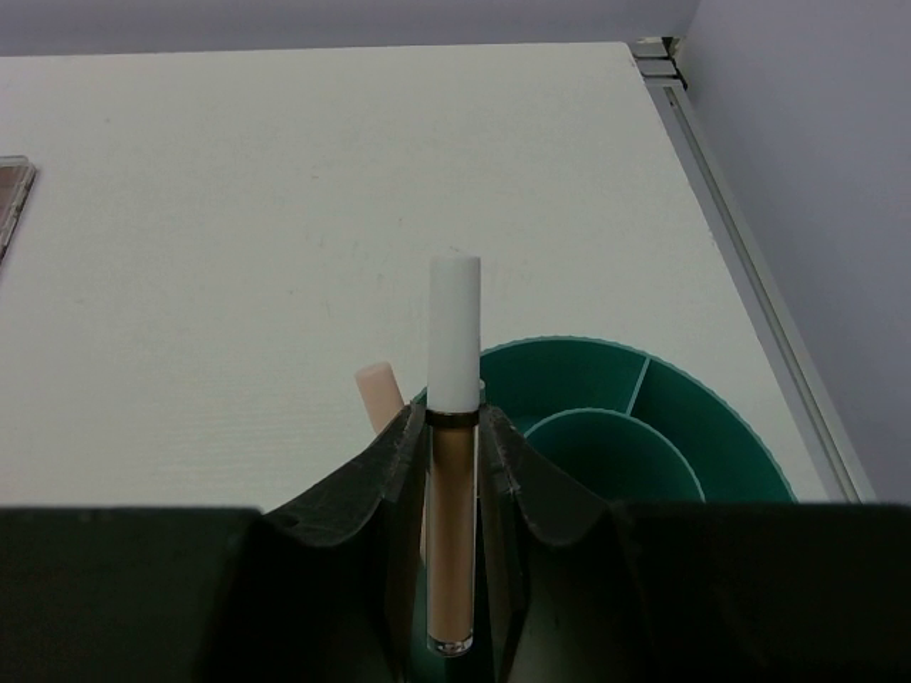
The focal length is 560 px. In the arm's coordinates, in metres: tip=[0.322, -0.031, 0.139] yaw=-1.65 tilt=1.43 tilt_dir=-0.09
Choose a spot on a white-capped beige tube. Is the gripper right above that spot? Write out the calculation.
White-capped beige tube: at (454, 470)
Going straight down, the gripper lands at: (450, 417)
Gap right in the image ≈ 0.001 m
Gap up in the image ≈ -0.015 m
Image right, in the arm's axes = (cos(yaw), sin(yaw)) = (cos(-1.65), sin(-1.65)) = (-0.079, -0.997)
Image up, in the arm's axes = (-sin(yaw), cos(yaw)) = (0.997, -0.079)
Move = gap right · image right + gap up · image up = 0.001 · (-0.079, -0.997) + (-0.015) · (0.997, -0.079) = (-0.015, 0.000) m
Target = tip + move = (0.322, -0.031) + (-0.015, 0.000) = (0.307, -0.031) m
Distance to move = √((-0.015)² + 0.000²) = 0.015 m
Lined up (within 0.02 m)? 0.015 < 0.02, so yes
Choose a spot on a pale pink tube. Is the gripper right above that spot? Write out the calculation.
Pale pink tube: at (377, 396)
Going straight down, the gripper lands at: (450, 417)
Gap right in the image ≈ -0.023 m
Gap up in the image ≈ 0.020 m
Image right, in the arm's axes = (cos(yaw), sin(yaw)) = (cos(-1.65), sin(-1.65)) = (-0.079, -0.997)
Image up, in the arm's axes = (-sin(yaw), cos(yaw)) = (0.997, -0.079)
Move = gap right · image right + gap up · image up = -0.023 · (-0.079, -0.997) + 0.020 · (0.997, -0.079) = (0.022, 0.021) m
Target = tip + move = (0.322, -0.031) + (0.022, 0.021) = (0.344, -0.010) m
Distance to move = √(0.022² + 0.021²) = 0.030 m
Lined up (within 0.02 m)? 0.030 ≥ 0.02, so no
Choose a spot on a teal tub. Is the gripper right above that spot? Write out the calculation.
Teal tub: at (671, 413)
Going straight down, the gripper lands at: (450, 417)
Gap right in the image ≈ 0.091 m
Gap up in the image ≈ 0.034 m
Image right, in the arm's axes = (cos(yaw), sin(yaw)) = (cos(-1.65), sin(-1.65)) = (-0.079, -0.997)
Image up, in the arm's axes = (-sin(yaw), cos(yaw)) = (0.997, -0.079)
Move = gap right · image right + gap up · image up = 0.091 · (-0.079, -0.997) + 0.034 · (0.997, -0.079) = (0.027, -0.093) m
Target = tip + move = (0.322, -0.031) + (0.027, -0.093) = (0.349, -0.124) m
Distance to move = √(0.027² + (-0.093)²) = 0.097 m
Lined up (within 0.02 m)? 0.097 ≥ 0.02, so no
